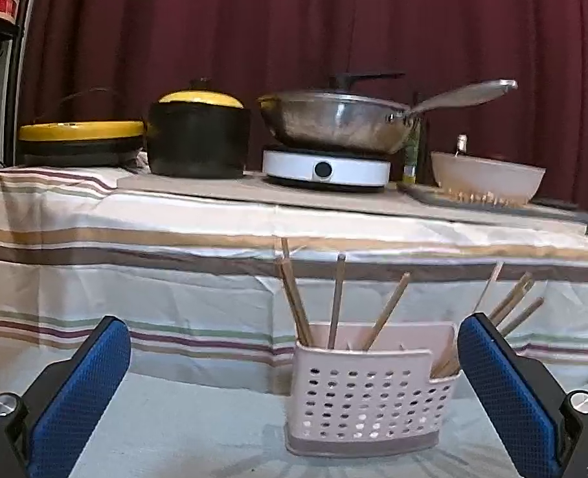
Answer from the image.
Operator: How far off is pixel <554, 111> from whoever took this picture, in cm? Number only.
Robot: 91.9
Operator: How far off is the white hob at pixel <352, 171> from whoever took this picture, in cm? Number only.
Robot: 68.8
Operator: How far off is the white bowl at pixel <488, 177> from whoever took this picture, in cm? Number only.
Robot: 63.1
Operator: How far off is the striped cloth at pixel <302, 256> from whoever took this picture, in cm? Number only.
Robot: 58.4
Operator: How far off is the pale pink perforated holder at pixel <369, 399> from whoever took this picture, in cm? Number only.
Robot: 39.6
